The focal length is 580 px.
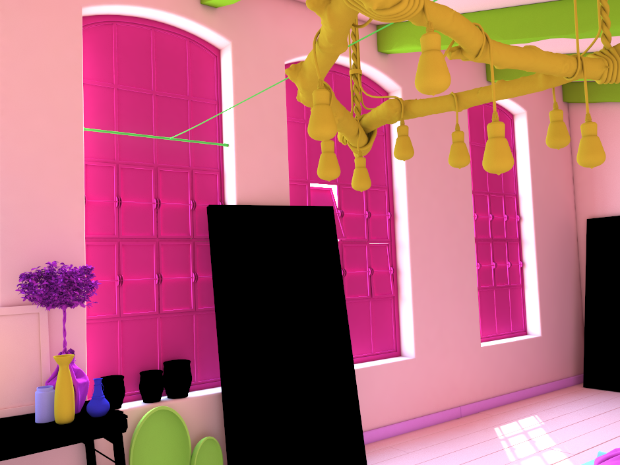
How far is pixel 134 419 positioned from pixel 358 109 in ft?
8.89

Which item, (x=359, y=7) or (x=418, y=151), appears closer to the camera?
(x=359, y=7)

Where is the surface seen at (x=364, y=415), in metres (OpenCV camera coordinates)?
(0.51, 1.72, 5.52)

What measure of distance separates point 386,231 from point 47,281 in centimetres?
355

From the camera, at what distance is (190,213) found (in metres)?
4.81

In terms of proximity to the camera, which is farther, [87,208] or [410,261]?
[410,261]

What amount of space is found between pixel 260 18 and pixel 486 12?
1.93m

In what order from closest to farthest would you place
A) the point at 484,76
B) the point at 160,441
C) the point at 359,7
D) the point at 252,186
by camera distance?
1. the point at 359,7
2. the point at 160,441
3. the point at 252,186
4. the point at 484,76

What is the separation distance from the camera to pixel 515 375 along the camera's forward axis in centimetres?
701

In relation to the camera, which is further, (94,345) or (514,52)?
(94,345)

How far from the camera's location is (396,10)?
163 cm

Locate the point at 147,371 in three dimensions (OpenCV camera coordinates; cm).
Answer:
(-124, 106, 445)

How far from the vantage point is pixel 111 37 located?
14.9 feet

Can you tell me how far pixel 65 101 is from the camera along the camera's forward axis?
407cm

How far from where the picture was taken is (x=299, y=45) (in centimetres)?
538

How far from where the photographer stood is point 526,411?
6450 mm

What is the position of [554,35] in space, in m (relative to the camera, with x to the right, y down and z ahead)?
(1.86, -1.50, 4.47)

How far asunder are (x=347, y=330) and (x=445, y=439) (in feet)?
5.23

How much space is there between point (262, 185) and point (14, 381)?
2.39 metres

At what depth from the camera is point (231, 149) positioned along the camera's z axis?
4.92 metres

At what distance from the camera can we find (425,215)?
20.5 ft

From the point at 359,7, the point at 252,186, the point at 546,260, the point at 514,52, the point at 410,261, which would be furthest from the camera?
the point at 546,260

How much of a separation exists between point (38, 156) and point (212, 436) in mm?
2436
